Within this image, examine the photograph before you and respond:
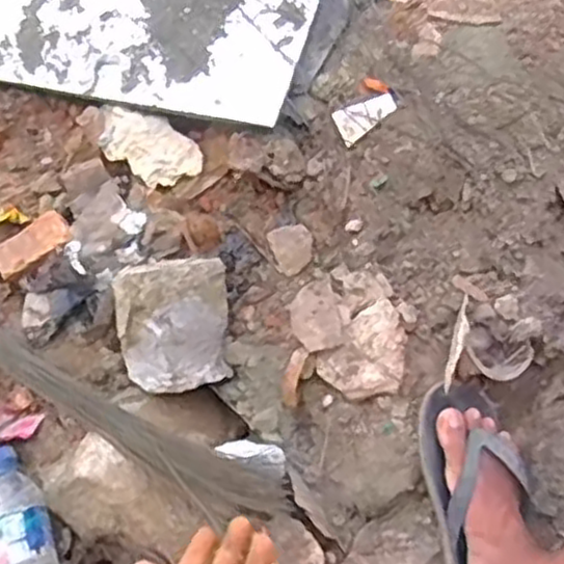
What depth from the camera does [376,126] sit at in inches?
32.48

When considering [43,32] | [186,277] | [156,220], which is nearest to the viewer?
[186,277]

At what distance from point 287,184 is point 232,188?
8.9 centimetres

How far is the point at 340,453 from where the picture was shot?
33.92 inches

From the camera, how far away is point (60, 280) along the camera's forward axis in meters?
0.839

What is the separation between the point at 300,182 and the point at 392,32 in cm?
19.8

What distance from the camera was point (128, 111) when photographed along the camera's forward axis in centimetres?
90.2

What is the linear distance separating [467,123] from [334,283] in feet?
0.738

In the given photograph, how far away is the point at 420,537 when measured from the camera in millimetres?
862

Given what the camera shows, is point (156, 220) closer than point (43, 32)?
Yes

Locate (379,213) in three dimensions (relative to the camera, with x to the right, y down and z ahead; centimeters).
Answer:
(10.6, -7.5, 83.1)

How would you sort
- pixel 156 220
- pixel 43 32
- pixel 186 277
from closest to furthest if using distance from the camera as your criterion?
pixel 186 277
pixel 156 220
pixel 43 32

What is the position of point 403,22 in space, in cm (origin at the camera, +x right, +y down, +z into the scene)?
(14.0, -29.9, 85.7)

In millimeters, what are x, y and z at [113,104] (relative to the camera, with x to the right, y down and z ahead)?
(-198, -210, 902)

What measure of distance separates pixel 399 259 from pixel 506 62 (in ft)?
0.790

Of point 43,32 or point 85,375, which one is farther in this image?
point 43,32

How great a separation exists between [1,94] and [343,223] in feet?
1.523

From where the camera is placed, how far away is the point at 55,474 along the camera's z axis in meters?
0.790

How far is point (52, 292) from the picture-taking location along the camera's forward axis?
86.5cm

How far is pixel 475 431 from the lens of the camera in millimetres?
819

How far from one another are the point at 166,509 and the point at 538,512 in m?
0.420

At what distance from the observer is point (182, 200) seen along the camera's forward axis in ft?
3.018
